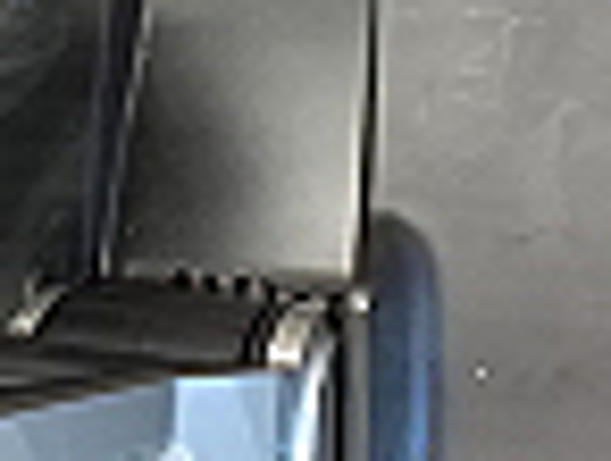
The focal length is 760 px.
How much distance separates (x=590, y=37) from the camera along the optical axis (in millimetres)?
417

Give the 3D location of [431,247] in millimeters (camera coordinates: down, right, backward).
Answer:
(8, 64, -422)

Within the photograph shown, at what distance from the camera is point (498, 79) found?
42.6cm

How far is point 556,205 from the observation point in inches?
16.29

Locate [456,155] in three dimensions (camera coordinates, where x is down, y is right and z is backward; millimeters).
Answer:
(-41, 79, -427)

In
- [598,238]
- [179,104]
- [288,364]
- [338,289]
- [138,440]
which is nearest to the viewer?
[138,440]

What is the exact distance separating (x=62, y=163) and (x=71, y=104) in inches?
1.67

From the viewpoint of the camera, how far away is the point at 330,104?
0.494m

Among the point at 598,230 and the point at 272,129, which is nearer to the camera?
the point at 598,230

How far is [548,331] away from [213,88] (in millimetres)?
261

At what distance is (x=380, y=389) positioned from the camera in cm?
41.1

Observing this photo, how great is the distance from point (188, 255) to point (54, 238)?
9.3 cm

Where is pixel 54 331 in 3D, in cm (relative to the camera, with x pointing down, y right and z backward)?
(5.4, -13.2, -38.8)

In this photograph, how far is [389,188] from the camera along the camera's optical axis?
17.01 inches

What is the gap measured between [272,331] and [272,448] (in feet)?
0.173

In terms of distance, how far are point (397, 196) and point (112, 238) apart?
0.203m

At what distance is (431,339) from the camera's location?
415 mm

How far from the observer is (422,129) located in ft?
1.418

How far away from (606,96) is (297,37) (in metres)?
0.195

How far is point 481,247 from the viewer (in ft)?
1.371

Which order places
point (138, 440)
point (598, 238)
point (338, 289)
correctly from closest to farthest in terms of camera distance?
point (138, 440) < point (598, 238) < point (338, 289)

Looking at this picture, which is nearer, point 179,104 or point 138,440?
point 138,440

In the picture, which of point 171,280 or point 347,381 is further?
point 171,280
